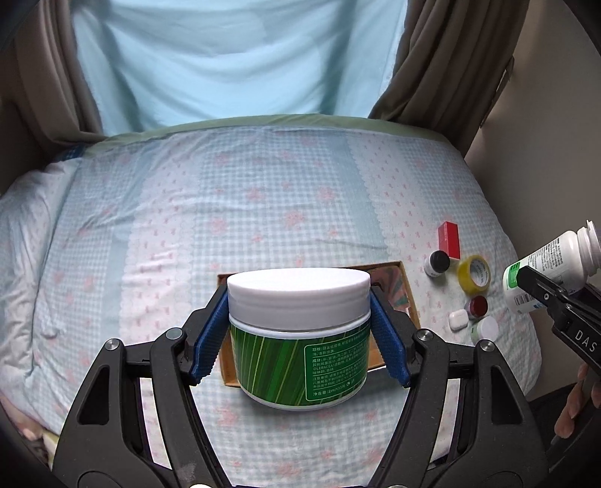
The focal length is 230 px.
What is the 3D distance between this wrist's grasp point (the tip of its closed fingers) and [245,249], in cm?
35.3

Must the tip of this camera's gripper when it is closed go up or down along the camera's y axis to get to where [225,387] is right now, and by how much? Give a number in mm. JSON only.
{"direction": "down", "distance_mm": 244}

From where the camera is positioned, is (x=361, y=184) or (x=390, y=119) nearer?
(x=361, y=184)

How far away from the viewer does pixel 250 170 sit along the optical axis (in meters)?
0.570

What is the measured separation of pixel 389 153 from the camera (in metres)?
0.656

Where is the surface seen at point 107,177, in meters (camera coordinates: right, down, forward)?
(-0.600, -0.163, 0.521)

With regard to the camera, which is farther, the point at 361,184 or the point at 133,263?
the point at 361,184

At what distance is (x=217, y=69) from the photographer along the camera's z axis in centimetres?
67.3

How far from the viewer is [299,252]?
1.548 ft

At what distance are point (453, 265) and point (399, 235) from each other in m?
0.174

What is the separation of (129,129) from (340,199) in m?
1.039

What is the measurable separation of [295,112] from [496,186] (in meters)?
0.942

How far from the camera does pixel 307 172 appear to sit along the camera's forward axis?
1.910 feet

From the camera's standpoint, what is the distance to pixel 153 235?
1.494 feet

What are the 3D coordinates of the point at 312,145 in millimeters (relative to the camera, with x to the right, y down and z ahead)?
(35, -244, 637)

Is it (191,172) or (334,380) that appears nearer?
(334,380)

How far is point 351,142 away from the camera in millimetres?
660

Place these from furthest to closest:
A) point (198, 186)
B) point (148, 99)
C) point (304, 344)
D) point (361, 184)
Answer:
point (148, 99), point (361, 184), point (198, 186), point (304, 344)

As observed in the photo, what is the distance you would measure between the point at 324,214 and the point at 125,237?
0.488 metres

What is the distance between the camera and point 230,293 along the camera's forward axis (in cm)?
8.9

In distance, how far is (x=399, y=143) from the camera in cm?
68.6

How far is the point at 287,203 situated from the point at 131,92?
878 millimetres

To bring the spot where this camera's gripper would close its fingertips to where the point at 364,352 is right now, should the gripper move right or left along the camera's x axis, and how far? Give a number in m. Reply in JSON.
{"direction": "right", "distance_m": 0.027}

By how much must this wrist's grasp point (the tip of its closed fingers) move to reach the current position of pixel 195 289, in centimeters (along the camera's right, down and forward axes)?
(-20.5, 8.3, 27.9)

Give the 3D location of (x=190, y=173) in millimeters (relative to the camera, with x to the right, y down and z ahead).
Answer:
(-292, -149, 551)

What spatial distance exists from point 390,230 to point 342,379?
487 millimetres

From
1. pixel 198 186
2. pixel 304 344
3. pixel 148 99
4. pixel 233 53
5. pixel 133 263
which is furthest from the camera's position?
pixel 148 99
